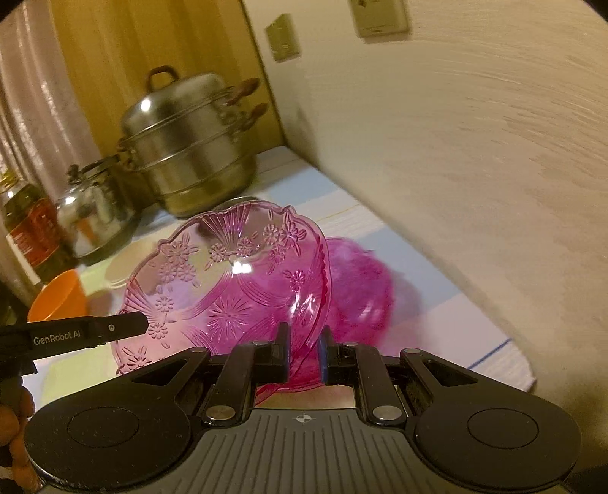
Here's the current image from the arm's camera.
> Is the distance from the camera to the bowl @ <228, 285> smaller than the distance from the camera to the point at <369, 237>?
Yep.
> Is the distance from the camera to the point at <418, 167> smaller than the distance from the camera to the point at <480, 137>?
Nope.
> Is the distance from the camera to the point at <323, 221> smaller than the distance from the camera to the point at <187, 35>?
Yep.
